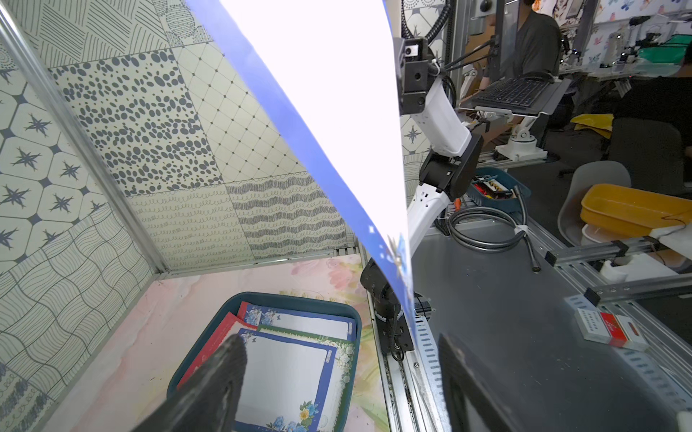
Point [128, 207] — depth? (in mm)
About 774mm.
Camera distance of point [108, 390]? (in mm)
About 537mm.
What's farther from the viewpoint: point [572, 197] or point [63, 184]?
Point [572, 197].
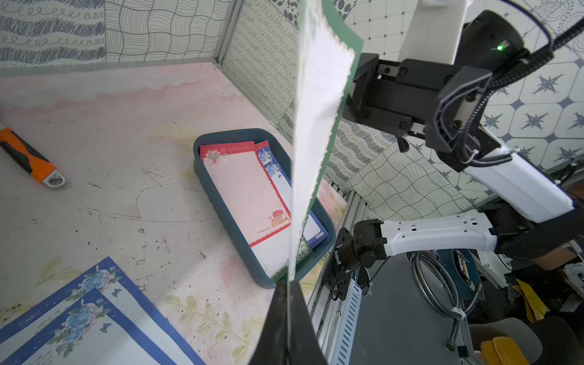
Point [70, 257] — depth? (in mm)
About 291mm.
Camera distance of point [485, 147]? (in mm)
About 279mm.
What's farther from the viewpoint: point [107, 247] or point [61, 71]?
Point [61, 71].
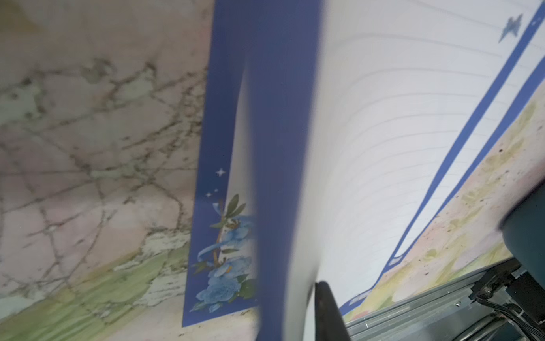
Point [76, 255] — depth? (in mm)
About 101mm.
Camera distance of point [374, 140]? (in mm)
About 112mm.
What's farther from the viewpoint: point [364, 192] or point [87, 234]?
Point [364, 192].
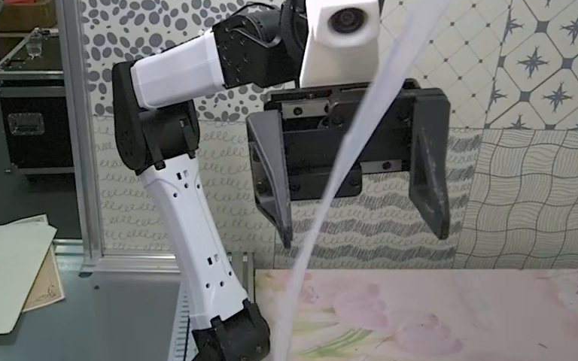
Point [529, 107] — depth? (in mm)
About 881mm.
Camera distance of point [254, 159]? (in mm)
About 310mm.
